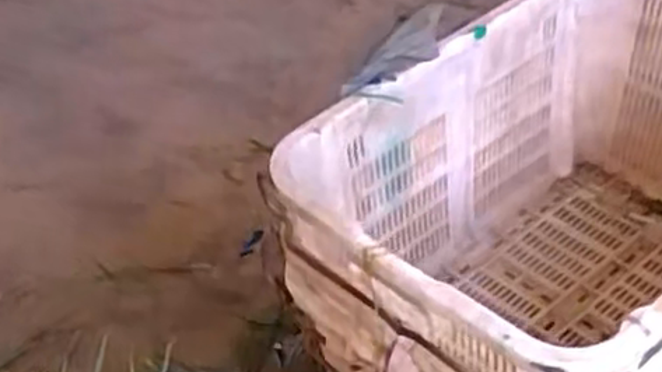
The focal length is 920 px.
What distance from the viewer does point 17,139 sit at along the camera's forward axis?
1.932 metres

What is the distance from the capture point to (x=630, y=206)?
143.9 centimetres

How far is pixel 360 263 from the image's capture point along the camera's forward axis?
0.951 metres

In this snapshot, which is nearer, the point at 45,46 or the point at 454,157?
the point at 454,157

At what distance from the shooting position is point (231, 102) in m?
1.980

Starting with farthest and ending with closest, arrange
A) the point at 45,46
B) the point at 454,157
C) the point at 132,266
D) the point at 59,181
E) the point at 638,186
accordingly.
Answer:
the point at 45,46, the point at 59,181, the point at 132,266, the point at 638,186, the point at 454,157

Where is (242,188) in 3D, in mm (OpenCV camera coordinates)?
(-170, 6, 1774)

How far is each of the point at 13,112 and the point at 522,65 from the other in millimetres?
1180

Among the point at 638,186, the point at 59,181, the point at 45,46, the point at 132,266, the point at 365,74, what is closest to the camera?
the point at 365,74

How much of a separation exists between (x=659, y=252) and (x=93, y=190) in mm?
1059

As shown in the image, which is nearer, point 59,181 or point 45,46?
point 59,181

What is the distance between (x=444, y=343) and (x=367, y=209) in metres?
0.317

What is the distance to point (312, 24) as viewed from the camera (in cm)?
215.3

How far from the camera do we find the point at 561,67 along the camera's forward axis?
54.72 inches

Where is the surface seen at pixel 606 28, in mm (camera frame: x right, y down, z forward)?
(399, -225, 1375)

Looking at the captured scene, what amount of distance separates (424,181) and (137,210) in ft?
2.354

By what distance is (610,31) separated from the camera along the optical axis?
1.375 meters

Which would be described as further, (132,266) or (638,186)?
(132,266)

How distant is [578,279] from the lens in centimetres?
133.4

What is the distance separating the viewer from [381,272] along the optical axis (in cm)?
92.7

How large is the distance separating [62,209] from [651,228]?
3.548ft

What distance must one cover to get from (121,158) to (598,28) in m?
0.962

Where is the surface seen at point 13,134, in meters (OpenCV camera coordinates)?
(-0.665, -0.104, 1.944)
